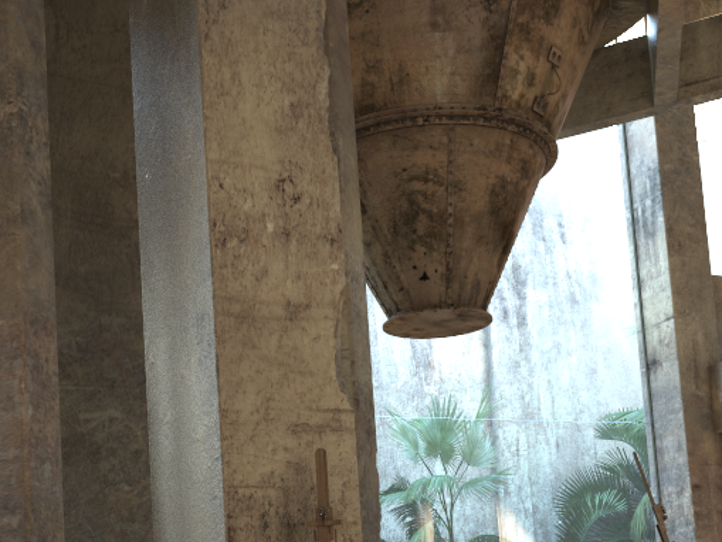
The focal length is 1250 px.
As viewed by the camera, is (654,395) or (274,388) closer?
(274,388)

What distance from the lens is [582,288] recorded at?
57.8 meters

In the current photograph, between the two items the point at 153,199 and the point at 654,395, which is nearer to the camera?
the point at 153,199

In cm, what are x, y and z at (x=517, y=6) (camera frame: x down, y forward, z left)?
(-176, 892, -106)

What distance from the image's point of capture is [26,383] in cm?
635

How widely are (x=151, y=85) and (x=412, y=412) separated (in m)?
48.1

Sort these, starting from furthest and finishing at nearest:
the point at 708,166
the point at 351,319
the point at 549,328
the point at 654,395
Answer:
the point at 708,166
the point at 549,328
the point at 654,395
the point at 351,319

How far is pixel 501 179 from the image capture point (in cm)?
910

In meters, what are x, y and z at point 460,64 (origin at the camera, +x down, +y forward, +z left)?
(-1.37, 8.85, -0.68)

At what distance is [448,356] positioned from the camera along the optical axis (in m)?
54.6

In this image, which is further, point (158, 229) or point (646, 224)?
point (646, 224)

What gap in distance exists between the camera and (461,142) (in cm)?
892

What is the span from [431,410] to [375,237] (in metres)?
45.5

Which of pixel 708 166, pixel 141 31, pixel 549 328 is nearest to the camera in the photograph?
pixel 141 31

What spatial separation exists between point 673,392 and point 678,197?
83.4 inches

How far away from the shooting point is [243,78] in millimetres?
5750

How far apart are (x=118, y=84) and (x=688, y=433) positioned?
6874mm

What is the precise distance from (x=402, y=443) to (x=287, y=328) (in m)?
47.9

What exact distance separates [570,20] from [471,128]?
111 cm

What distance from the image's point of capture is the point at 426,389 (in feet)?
175

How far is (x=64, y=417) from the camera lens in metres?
8.49

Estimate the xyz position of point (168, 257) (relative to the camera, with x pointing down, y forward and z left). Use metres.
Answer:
(-0.06, 6.01, 0.91)

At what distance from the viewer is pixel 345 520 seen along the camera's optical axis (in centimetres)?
531
